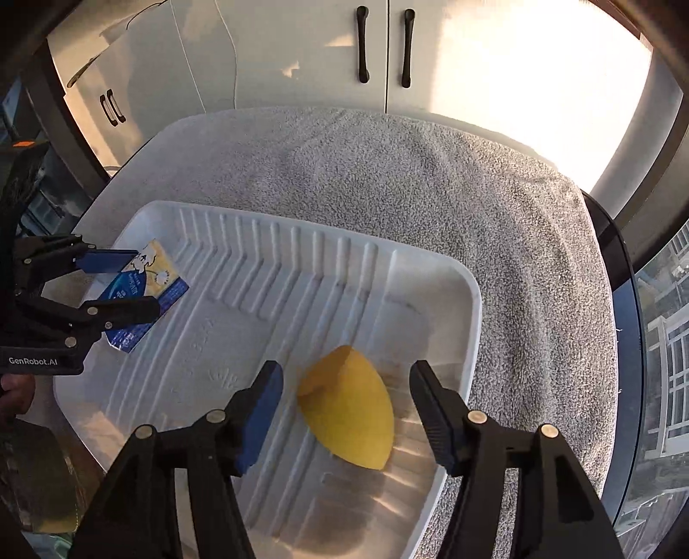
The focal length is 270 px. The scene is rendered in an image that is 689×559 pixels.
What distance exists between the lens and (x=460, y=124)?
0.31 metres

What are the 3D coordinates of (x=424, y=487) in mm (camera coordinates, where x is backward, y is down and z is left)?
(-88, 80, -34)

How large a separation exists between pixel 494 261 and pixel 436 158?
0.12 metres

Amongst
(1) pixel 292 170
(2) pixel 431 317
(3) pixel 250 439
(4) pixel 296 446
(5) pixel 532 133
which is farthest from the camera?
(5) pixel 532 133

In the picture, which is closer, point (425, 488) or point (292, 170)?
point (425, 488)

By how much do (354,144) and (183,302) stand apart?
21.5 cm

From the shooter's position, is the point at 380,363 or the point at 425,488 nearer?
the point at 425,488

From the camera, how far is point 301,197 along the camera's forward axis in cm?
20.1

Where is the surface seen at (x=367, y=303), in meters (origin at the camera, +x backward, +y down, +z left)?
(-0.156, 0.003, -0.013)

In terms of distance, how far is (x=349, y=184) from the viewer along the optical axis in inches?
8.11

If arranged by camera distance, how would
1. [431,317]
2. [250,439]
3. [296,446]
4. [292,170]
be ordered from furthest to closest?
[292,170] → [431,317] → [296,446] → [250,439]

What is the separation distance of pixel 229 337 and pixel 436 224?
0.16 metres

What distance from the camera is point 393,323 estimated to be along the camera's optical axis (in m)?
0.15

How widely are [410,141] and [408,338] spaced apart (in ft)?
0.69

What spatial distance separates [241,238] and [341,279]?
0.242 ft

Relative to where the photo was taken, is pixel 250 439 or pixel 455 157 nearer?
pixel 250 439

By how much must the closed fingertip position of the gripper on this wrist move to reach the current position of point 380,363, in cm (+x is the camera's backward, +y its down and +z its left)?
(-1.1, -0.1, -1.8)

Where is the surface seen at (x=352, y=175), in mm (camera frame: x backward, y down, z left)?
(-211, -107, -6)

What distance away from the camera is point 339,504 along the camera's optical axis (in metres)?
0.11

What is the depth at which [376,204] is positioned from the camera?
7.63 inches

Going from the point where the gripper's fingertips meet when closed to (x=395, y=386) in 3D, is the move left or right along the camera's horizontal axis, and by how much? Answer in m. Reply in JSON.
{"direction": "right", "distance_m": 0.025}

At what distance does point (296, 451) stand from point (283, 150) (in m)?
0.26

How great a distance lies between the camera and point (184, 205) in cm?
16.8

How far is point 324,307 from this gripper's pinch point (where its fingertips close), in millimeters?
43

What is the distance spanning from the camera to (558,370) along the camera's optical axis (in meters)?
0.13

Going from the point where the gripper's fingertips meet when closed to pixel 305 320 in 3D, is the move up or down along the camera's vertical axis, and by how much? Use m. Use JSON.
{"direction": "up", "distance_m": 0.024}

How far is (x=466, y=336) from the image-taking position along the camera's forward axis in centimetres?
11.5
